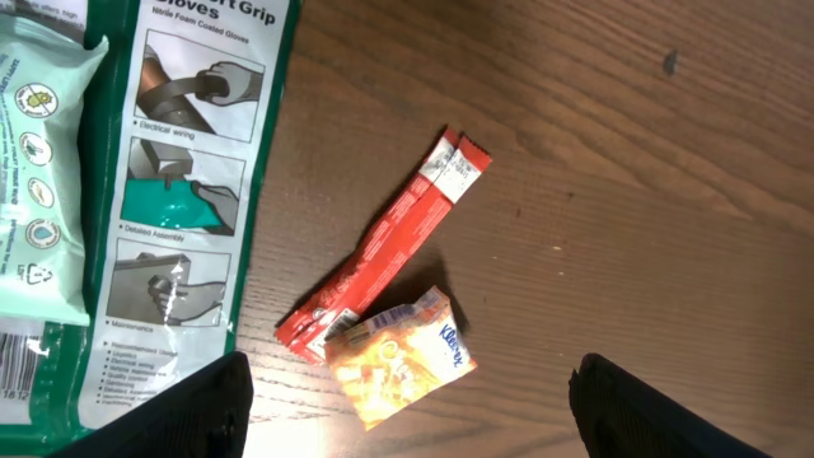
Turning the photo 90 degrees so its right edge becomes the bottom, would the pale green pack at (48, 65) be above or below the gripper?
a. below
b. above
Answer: b
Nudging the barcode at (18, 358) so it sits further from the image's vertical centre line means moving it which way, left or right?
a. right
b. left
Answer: b
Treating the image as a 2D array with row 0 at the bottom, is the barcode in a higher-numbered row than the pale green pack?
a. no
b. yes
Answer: a
